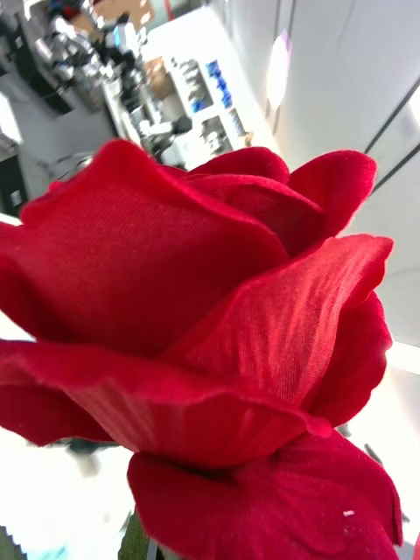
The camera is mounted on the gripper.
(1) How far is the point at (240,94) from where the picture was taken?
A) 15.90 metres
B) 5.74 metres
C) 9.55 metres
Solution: B
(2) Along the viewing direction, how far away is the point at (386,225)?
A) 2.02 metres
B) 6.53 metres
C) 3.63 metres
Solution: C
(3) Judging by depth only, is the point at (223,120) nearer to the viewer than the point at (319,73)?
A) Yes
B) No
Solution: B
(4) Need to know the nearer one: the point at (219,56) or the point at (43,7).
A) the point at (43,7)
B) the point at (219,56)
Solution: A
